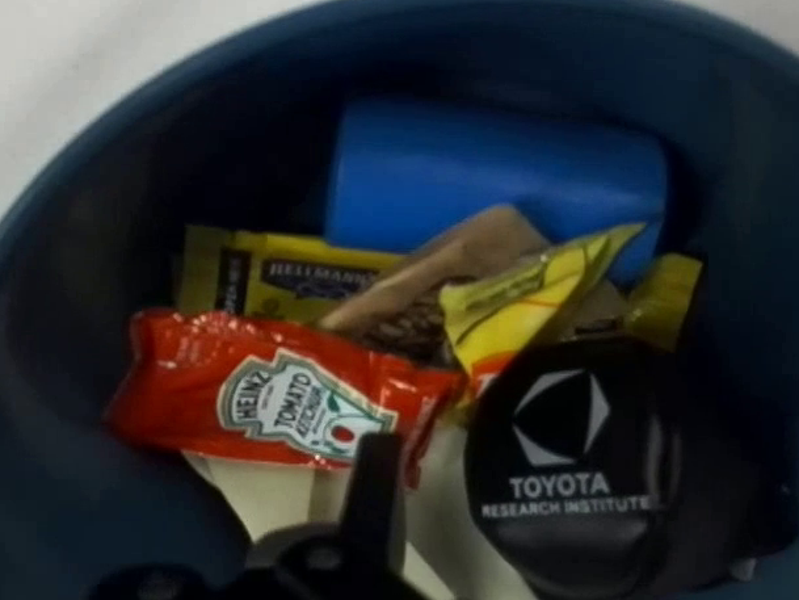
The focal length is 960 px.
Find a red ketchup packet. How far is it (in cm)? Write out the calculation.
Pixel: (249, 390)
Opposite edges: (129, 372), (437, 414)
Size in the image = √((437 - 129)² + (414 - 372)²) = 311 px
True size ≈ 5.5 cm
Distance = focal length · true size / size in the image = 960 · 5.5 / 311 = 17.0 cm
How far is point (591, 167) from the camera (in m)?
0.173
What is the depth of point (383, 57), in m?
0.163
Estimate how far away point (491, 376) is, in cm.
17.5
